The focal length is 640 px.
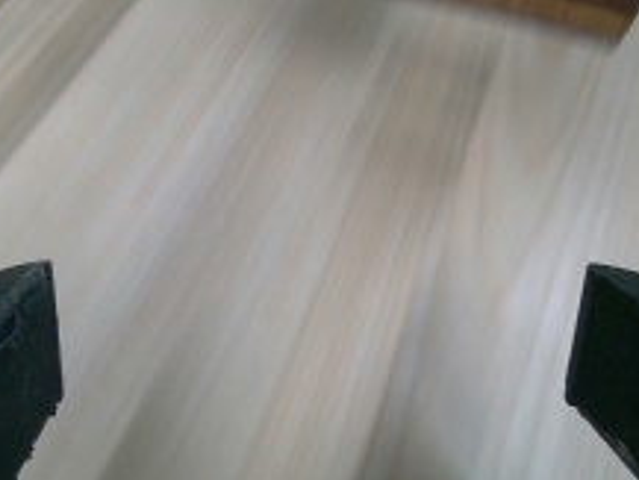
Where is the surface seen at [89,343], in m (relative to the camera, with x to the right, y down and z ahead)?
(-0.047, 0.021, 0.126)

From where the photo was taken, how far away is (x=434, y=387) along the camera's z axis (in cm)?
13.3

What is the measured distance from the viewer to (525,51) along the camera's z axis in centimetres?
18.6

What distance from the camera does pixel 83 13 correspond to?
169 mm

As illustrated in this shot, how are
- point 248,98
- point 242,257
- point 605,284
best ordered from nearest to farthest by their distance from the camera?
1. point 605,284
2. point 242,257
3. point 248,98

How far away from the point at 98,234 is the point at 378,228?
0.063 metres

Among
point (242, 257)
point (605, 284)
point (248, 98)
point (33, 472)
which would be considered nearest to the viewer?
point (605, 284)

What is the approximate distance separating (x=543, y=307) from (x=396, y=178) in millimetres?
45

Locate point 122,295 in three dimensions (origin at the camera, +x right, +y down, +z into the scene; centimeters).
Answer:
(-4.2, 1.2, 13.2)

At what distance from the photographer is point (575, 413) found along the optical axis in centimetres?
13.5

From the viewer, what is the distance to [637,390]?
8.5cm

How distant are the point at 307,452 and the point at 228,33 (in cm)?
11.1

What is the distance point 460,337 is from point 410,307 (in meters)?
0.012

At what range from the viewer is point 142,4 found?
17.4cm

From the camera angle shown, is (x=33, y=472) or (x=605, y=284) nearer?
(x=605, y=284)

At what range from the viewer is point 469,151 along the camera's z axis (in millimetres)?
165

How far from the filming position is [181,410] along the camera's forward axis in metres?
0.123

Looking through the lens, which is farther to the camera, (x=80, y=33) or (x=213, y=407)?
(x=80, y=33)

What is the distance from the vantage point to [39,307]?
0.255ft

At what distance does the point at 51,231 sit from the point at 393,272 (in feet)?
0.251

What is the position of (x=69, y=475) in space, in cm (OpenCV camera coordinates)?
(-4.7, 4.4, 11.4)

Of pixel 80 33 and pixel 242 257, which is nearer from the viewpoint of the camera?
pixel 242 257

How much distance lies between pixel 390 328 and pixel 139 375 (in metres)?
0.053
